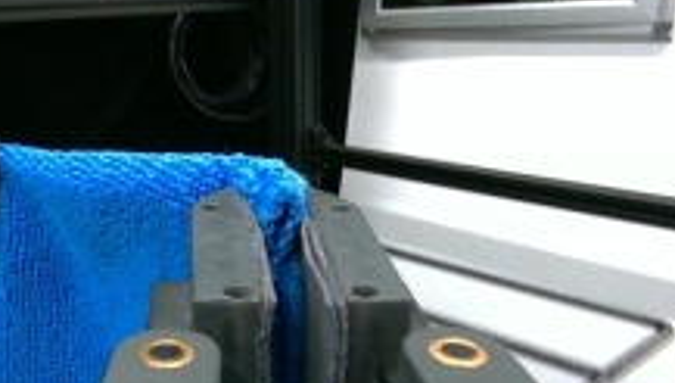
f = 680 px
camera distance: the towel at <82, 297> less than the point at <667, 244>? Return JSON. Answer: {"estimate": true}
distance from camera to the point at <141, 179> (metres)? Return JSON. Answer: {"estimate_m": 0.127}
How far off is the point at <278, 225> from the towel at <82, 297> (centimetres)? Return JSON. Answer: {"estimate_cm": 7.2}
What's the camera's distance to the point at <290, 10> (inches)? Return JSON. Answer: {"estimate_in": 52.2}
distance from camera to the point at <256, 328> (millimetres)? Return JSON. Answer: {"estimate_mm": 77}
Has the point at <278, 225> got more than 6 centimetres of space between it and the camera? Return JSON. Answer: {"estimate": true}
